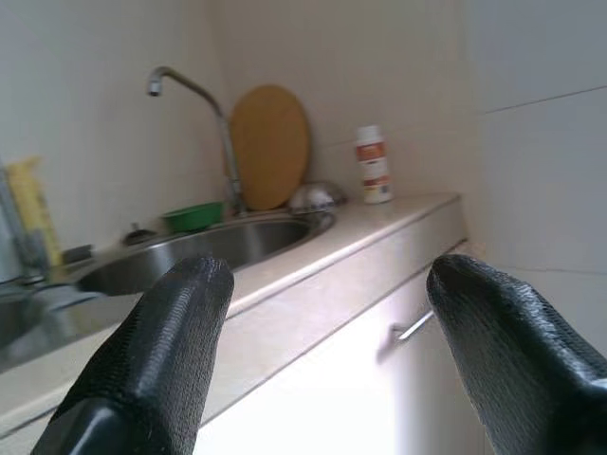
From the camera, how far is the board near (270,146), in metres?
0.897 metres
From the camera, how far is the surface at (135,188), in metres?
0.858 metres
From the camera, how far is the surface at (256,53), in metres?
0.901 metres
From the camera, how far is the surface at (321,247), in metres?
0.463 metres
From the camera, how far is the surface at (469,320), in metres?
0.080 metres
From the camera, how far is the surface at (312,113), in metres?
0.835 metres
